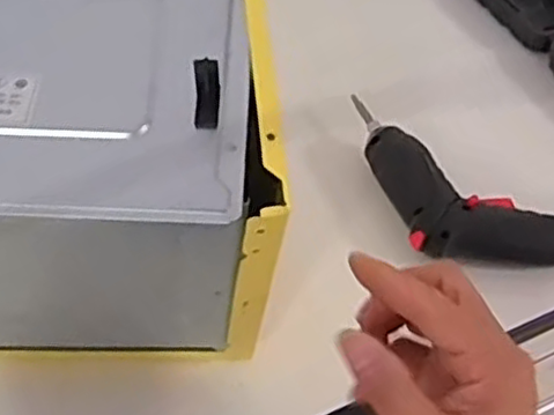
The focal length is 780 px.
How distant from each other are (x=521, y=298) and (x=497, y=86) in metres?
0.23

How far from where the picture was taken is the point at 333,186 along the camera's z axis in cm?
60.0

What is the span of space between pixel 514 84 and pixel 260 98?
43.6cm

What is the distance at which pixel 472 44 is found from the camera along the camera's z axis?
74.9 cm

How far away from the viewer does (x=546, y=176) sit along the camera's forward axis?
0.64 m

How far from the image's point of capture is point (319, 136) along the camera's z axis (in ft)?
2.10

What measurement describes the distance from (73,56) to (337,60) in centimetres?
40.6

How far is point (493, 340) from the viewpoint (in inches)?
13.29

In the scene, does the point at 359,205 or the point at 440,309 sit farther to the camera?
the point at 359,205

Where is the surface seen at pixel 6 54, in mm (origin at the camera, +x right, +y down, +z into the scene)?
(-118, -67, 340)

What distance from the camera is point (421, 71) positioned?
2.377 ft

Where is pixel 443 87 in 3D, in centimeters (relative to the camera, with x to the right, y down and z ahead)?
(15.0, -10.8, 70.9)

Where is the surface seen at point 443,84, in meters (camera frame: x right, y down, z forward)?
(0.150, -0.111, 0.711)

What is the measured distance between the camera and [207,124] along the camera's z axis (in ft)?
1.07

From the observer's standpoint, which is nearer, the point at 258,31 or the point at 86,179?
the point at 86,179

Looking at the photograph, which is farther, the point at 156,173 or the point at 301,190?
the point at 301,190

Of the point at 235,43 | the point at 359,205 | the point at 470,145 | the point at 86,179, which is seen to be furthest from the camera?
the point at 470,145

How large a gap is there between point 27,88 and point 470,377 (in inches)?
8.75

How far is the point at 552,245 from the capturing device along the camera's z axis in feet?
1.78

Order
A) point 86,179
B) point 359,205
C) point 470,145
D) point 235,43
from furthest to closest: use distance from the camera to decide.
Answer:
1. point 470,145
2. point 359,205
3. point 235,43
4. point 86,179

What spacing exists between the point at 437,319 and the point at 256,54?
0.460 ft

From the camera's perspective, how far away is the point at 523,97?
0.70 meters

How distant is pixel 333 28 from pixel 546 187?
250 mm
